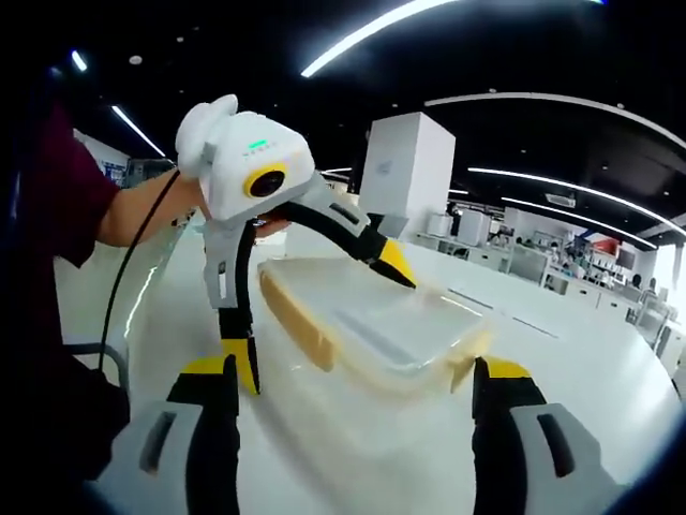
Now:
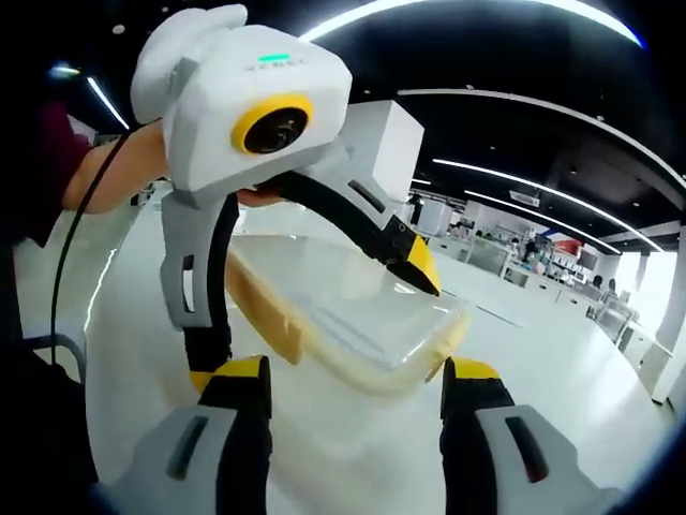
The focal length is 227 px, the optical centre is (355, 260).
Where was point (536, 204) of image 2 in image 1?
[572, 205]
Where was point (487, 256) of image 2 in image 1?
[527, 264]
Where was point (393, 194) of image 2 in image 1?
[431, 207]
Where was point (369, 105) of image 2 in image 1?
[400, 119]
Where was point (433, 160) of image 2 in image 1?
[468, 169]
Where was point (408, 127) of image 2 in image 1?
[440, 137]
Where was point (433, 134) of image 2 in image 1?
[465, 143]
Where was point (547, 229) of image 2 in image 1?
[585, 230]
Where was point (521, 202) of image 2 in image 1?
[557, 204]
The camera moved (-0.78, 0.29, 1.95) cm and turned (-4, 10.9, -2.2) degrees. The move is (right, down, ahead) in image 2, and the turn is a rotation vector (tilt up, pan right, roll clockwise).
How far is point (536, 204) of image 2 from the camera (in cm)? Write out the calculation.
Same point in image 1: (572, 205)
Lens distortion: too large to triangulate
Depth: about 440.8 cm
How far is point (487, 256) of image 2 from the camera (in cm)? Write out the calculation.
Same point in image 1: (527, 264)
Lens distortion: too large to triangulate
Depth: about 199.0 cm
